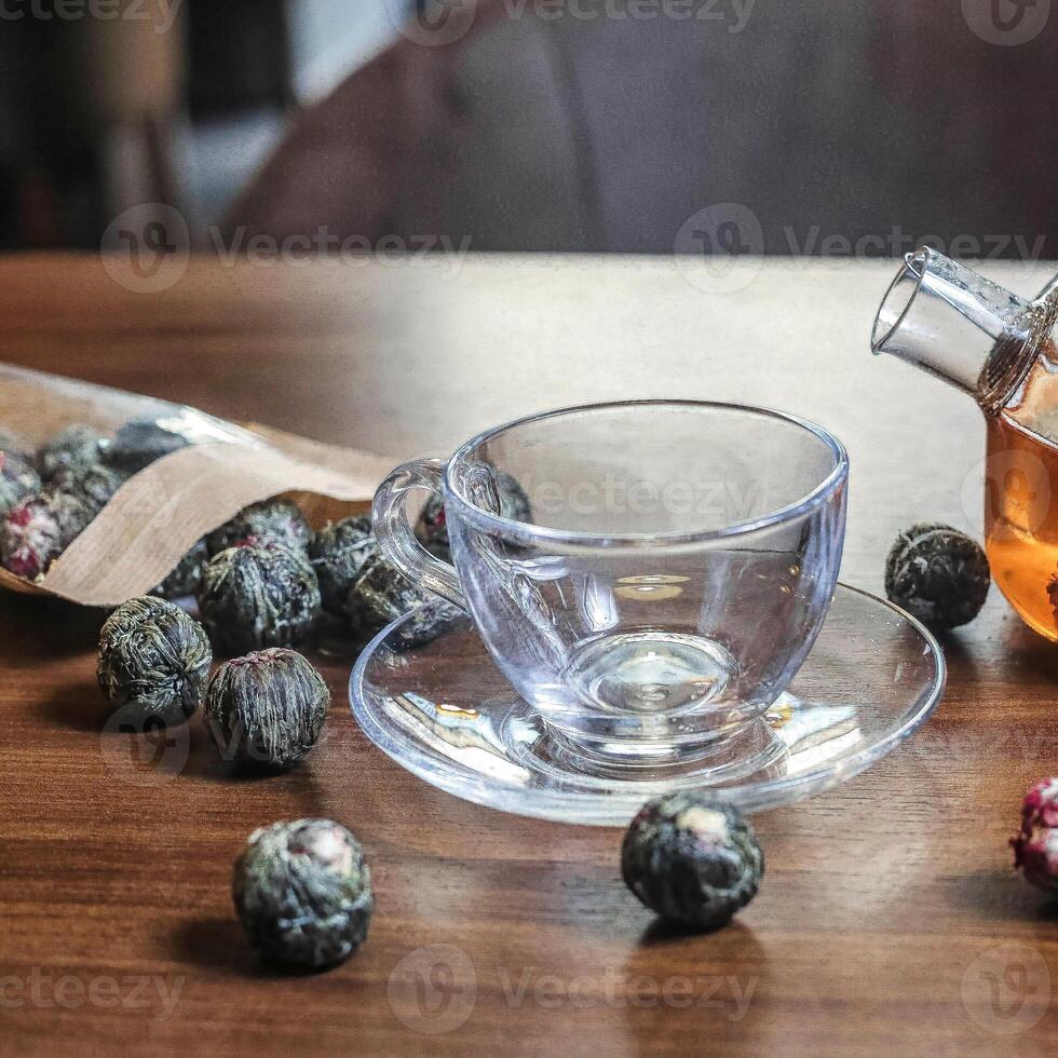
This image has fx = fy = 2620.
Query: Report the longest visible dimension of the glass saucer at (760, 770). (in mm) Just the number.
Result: 134
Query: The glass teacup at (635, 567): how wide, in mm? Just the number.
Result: 86
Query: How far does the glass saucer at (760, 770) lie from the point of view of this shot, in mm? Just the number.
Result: 594
